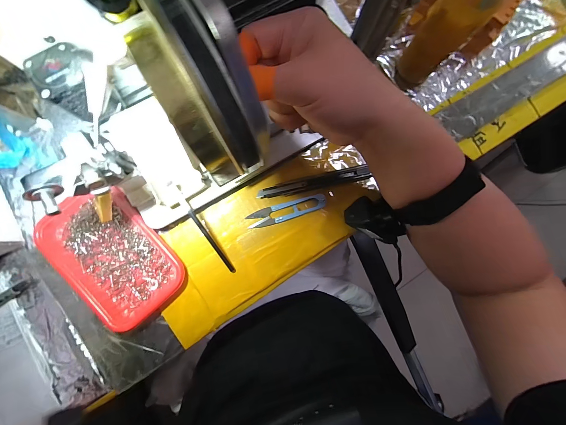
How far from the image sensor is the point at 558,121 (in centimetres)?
60.5

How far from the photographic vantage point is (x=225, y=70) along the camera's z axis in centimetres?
12.5

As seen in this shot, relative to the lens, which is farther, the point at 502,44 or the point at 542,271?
the point at 502,44

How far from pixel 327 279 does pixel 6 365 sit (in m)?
0.445

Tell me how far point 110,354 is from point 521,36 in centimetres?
72.5

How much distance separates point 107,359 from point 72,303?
0.080 m

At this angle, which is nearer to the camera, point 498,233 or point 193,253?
point 498,233

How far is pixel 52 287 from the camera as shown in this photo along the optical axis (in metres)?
0.303

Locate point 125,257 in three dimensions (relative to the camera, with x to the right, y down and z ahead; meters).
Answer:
(-0.194, 0.055, 0.303)

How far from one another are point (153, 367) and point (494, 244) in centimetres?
39.8

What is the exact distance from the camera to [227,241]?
1.016 ft

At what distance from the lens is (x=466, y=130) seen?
0.305 metres

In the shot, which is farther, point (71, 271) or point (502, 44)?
point (502, 44)

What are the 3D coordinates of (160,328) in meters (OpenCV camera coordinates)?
(-0.150, 0.143, 0.302)

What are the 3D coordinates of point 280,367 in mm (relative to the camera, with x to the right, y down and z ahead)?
(-3, 202, 321)

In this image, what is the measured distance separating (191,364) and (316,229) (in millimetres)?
299

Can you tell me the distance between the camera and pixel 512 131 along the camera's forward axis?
1.012 feet

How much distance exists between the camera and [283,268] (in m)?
0.317

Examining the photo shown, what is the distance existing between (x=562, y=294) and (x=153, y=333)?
1.411 ft

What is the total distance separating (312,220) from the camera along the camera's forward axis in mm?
319

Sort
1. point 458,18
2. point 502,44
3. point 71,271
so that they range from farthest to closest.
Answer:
point 502,44 > point 71,271 > point 458,18

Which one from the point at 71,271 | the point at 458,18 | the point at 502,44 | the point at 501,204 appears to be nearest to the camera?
the point at 501,204

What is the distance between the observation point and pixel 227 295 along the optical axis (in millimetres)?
306
